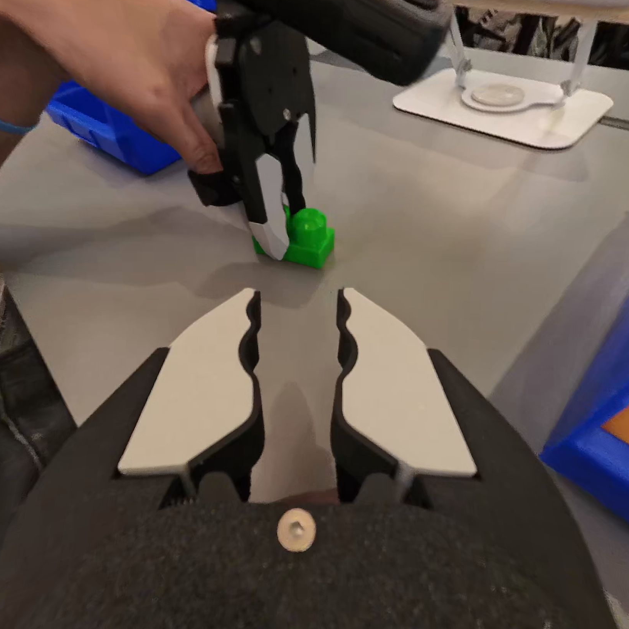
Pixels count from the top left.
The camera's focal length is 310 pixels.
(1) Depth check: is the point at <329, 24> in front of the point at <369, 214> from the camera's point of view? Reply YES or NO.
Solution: YES
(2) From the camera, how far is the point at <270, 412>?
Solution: ~189 mm
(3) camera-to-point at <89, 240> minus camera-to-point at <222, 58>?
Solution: ~155 mm
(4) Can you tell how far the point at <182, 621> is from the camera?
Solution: ~39 mm
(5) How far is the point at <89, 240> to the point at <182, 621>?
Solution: ~349 mm
